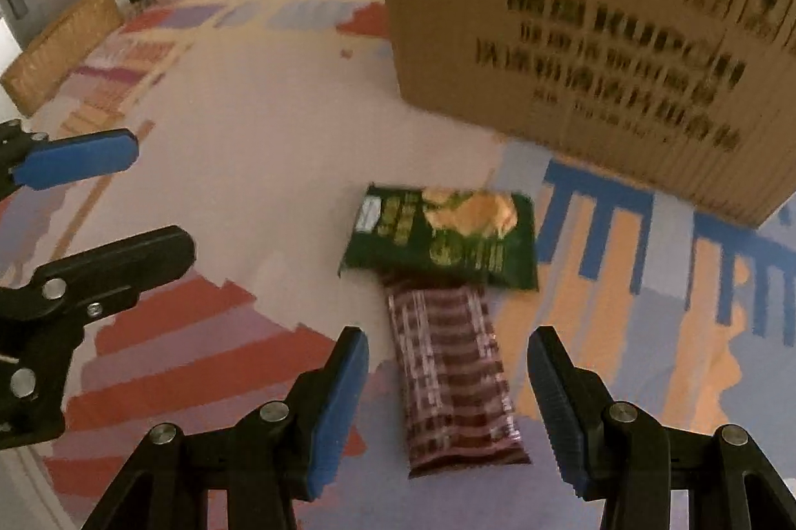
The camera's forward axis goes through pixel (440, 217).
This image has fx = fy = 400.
Query: What would the coordinates of the brown striped snack bar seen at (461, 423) be in the camera's reference frame (x right, y down, z forward), in m?
Result: 0.005, 0.075, 0.140
